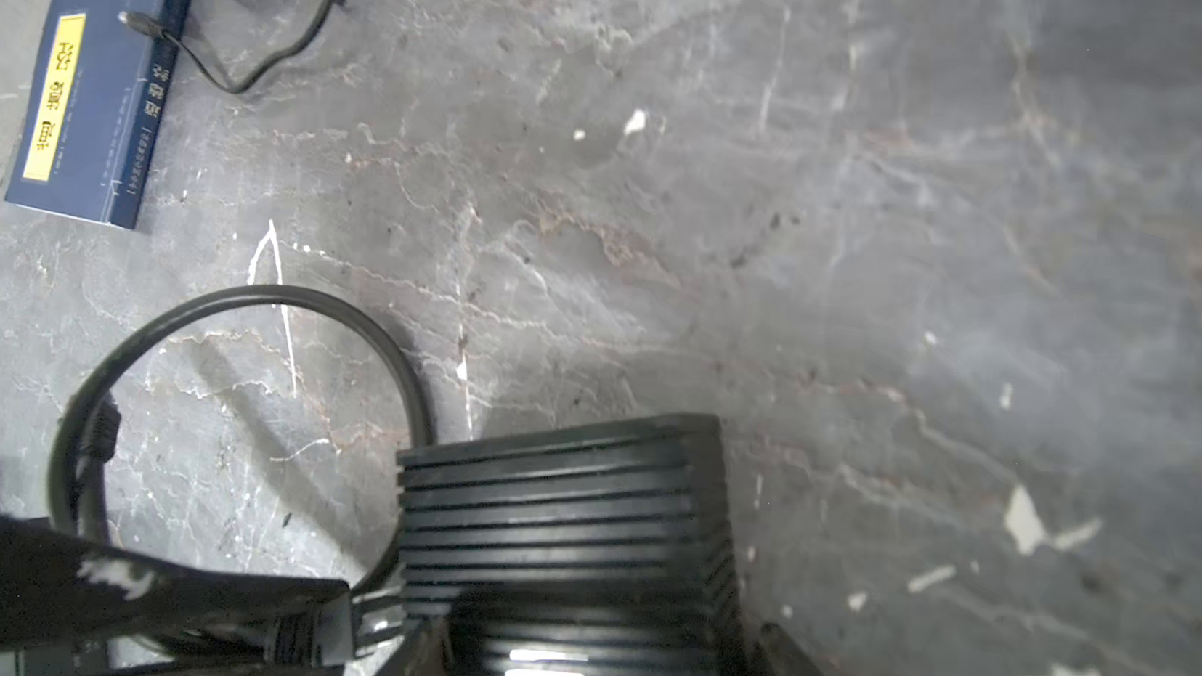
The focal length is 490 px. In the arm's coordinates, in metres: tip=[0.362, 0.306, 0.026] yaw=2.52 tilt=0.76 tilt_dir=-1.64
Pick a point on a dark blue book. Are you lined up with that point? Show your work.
Dark blue book: at (102, 77)
Going straight down, the gripper lands at: (597, 646)
Gap right in the image: about -0.296 m
Gap up in the image: about 0.220 m
Image right, in the arm's axes = (cos(yaw), sin(yaw)) = (cos(2.52), sin(2.52)) = (-0.813, 0.582)
Image up, in the arm's axes = (-sin(yaw), cos(yaw)) = (-0.582, -0.813)
Move = gap right * image right + gap up * image up = -0.296 * (-0.813, 0.582) + 0.220 * (-0.582, -0.813) = (0.113, -0.351) m
Target = tip + move = (0.362, 0.306) + (0.113, -0.351) = (0.475, -0.045) m
Length of the move = sqrt(0.113^2 + (-0.351)^2) = 0.369 m
Lined up (within 0.02 m)? 0.369 >= 0.02, so no
